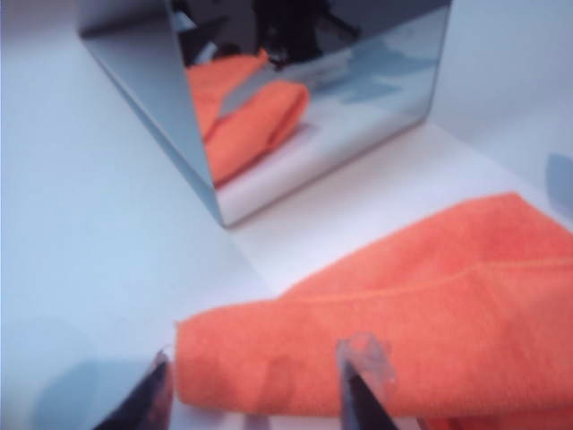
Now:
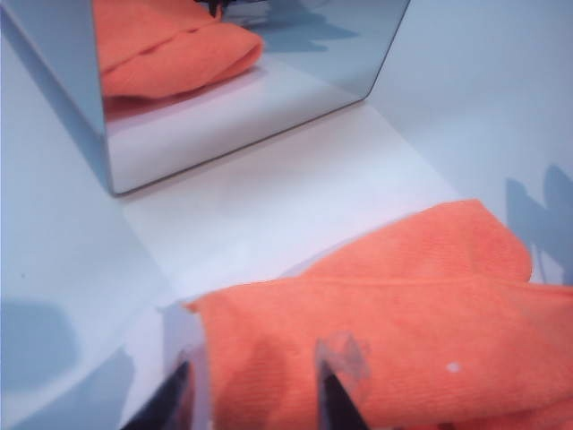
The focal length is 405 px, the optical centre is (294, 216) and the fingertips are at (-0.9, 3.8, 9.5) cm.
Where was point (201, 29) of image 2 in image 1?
[252, 100]
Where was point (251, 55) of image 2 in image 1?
[297, 106]
